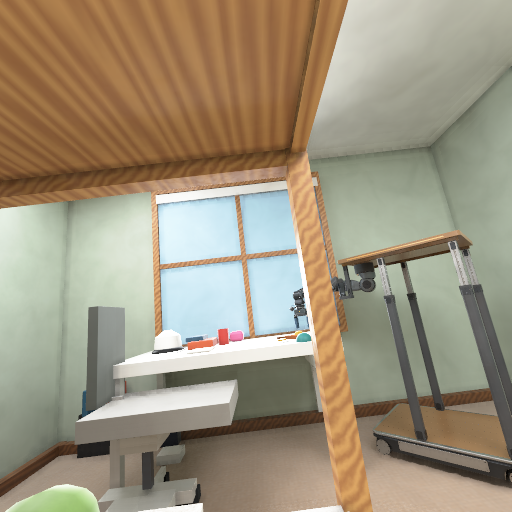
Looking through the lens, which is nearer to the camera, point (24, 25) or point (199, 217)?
point (24, 25)

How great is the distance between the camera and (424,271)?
2634 mm

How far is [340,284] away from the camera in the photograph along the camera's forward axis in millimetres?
1996

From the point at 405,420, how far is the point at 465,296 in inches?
39.04

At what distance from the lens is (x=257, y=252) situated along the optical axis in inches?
103.30

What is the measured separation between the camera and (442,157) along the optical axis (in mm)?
2790

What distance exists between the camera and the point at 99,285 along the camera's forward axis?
2.639m

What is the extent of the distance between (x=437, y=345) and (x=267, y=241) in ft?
6.269

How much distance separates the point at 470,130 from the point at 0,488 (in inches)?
182.49

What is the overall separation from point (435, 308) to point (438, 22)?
227.4 centimetres

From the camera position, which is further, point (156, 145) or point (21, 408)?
point (21, 408)

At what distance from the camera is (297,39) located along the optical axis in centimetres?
51.1

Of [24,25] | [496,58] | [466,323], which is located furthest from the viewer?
[466,323]

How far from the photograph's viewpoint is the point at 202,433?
223.2cm

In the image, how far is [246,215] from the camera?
271.4 centimetres

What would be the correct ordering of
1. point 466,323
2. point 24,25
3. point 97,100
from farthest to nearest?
point 466,323 → point 97,100 → point 24,25

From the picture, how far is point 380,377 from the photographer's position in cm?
241.7

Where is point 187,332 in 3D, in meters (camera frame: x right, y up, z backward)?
(-0.650, -0.726, -2.457)

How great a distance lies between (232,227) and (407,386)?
76.57 inches

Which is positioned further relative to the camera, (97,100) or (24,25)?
(97,100)

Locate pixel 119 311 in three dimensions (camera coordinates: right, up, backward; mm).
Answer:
(-947, -385, -1796)

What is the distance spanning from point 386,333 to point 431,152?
210.1 centimetres

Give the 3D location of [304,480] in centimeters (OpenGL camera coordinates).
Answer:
(28.2, -130.7, -150.8)
